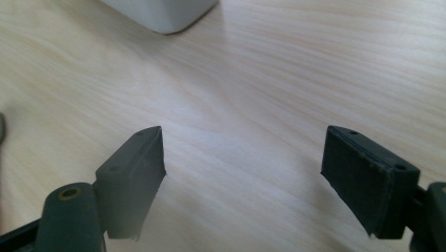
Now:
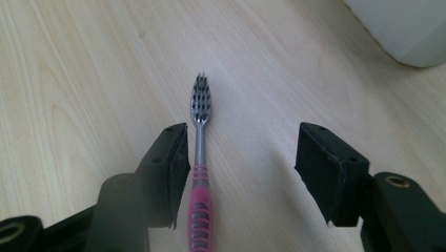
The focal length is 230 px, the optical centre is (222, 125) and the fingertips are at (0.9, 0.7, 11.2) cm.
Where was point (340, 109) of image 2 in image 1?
[125, 84]
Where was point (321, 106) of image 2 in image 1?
[109, 87]
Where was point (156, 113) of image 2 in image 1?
out of view
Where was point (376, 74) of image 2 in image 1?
[149, 48]
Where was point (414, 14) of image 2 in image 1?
out of view
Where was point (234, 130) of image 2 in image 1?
[31, 137]
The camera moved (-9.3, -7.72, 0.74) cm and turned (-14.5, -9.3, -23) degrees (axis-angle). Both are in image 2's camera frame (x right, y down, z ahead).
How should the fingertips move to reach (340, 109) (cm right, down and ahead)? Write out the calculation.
Same point in image 1: (125, 84)
Lens distortion: small
Corrected for the turn = (125, 84) rotated by (14.5, 9.3, 23) degrees = (195, -6)
Parallax in x = 195 - 340 = -145 px
Pixels from centre = 195 - 222 = -27 px
Depth = (focal length * move right - pixels from centre * move ahead) / parallax = (230 * (-9.3) - (-27) * 0.74) / (-145) = (-2139 - (-19.98)) / (-145) = -2119.02 / (-145) = 14.6 cm
Right of the camera = (x - centre x) * depth / focal length = (340 - 222) * 14.6 / 230 = 7.5 cm
Down from the camera = (y - centre y) * depth / focal length = (109 - 125) * 14.6 / 230 = -1.0 cm
From the fingertips = (right, down, depth) - fingertips = (7.5, -1.0, 14.6) - (0.9, 0.7, 11.2) = (6.6, -1.7, 3.4) cm
Between the fingers? no
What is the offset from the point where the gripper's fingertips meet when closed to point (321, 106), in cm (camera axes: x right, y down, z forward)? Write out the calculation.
Same point in image 1: (109, 87)
Lens distortion: small
Corrected for the turn = (109, 87) rotated by (14.5, 9.3, 23) degrees = (179, -8)
Parallax in x = 179 - 321 = -142 px
Pixels from centre = 179 - 222 = -43 px
Depth = (focal length * move right - pixels from centre * move ahead) / parallax = (230 * (-9.3) - (-43) * 0.74) / (-142) = (-2139 - (-31.82)) / (-142) = -2107.18 / (-142) = 14.8 cm
Right of the camera = (x - centre x) * depth / focal length = (321 - 222) * 14.8 / 230 = 6.4 cm
Down from the camera = (y - centre y) * depth / focal length = (106 - 125) * 14.8 / 230 = -1.2 cm
From the fingertips = (right, down, depth) - fingertips = (6.4, -1.2, 14.8) - (0.9, 0.7, 11.2) = (5.5, -1.9, 3.6) cm
Between the fingers? no
